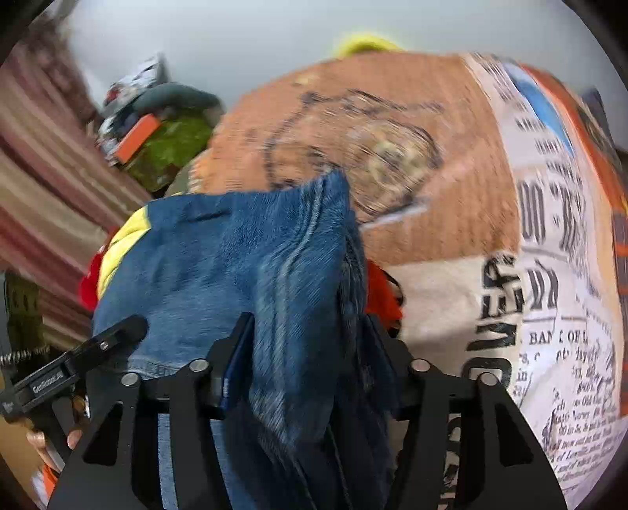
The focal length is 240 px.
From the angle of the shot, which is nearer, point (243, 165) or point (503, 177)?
point (503, 177)

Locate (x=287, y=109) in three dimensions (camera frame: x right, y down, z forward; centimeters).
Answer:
(-2.3, -19.1, 26.6)

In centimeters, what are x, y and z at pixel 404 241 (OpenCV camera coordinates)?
(8.9, -1.7, 20.8)

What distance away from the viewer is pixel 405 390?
0.065 m

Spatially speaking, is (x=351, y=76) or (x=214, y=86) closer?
(x=351, y=76)

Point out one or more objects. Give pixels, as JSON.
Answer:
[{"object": "jeans", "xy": [243, 267]}]

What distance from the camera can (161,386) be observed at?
6.2 cm

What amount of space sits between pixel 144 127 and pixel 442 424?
137.0 centimetres

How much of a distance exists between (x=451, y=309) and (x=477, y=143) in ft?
0.540

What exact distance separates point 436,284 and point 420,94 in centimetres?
25.4

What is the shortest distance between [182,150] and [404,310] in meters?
1.370

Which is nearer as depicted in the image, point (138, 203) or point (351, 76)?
point (351, 76)

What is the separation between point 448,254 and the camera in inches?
6.70

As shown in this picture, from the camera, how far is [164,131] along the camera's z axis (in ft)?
3.294

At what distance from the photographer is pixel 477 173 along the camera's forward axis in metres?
0.165

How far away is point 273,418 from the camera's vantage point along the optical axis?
0.068 m

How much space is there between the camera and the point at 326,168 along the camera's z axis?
0.269m

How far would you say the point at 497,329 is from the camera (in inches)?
4.42
